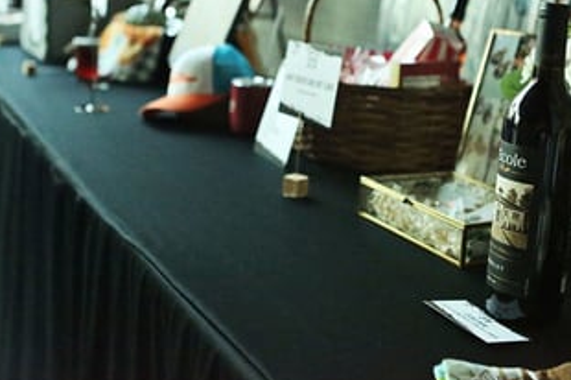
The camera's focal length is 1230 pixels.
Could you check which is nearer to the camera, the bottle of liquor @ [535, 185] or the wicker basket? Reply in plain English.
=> The bottle of liquor is nearer.
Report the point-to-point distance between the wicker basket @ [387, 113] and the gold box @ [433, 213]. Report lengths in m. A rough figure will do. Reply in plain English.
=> roughly 0.3 metres
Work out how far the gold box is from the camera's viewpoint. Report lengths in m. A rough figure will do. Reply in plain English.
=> About 1.4 metres from the camera.
